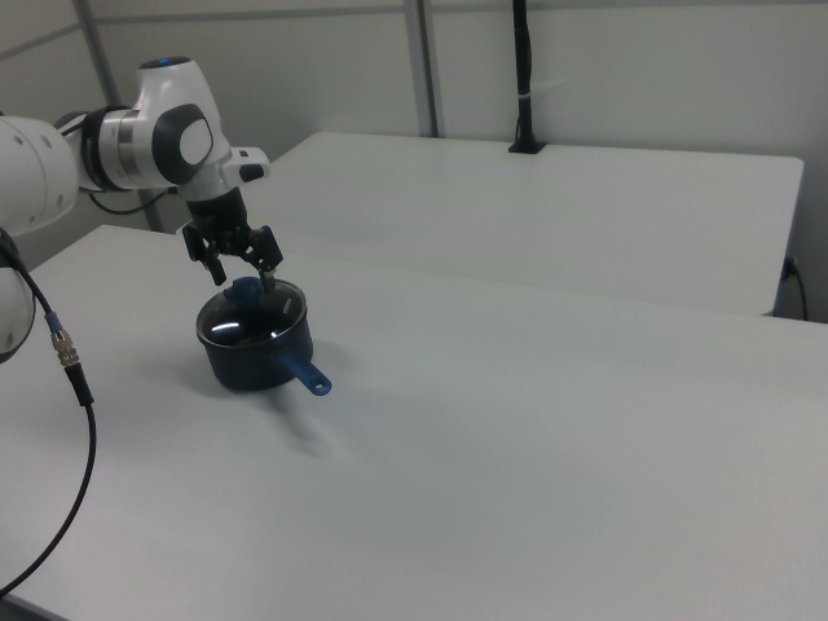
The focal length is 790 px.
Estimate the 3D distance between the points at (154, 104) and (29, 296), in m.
0.388
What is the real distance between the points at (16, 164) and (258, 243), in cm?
44.2
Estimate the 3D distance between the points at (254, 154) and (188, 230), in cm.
16.4
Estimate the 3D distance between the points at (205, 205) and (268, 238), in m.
0.099
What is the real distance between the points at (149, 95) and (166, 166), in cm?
9.5
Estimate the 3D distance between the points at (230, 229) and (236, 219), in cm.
2.3
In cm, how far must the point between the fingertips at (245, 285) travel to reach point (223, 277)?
4.4
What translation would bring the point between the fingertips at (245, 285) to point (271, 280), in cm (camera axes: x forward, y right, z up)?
-3.7, 4.6, 0.6
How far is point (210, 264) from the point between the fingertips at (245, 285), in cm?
6.1
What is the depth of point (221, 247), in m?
1.149
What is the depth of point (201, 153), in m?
0.975
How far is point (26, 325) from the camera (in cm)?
63.6
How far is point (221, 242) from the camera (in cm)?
114.1
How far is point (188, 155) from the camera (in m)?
0.952
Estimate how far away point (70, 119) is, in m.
0.967
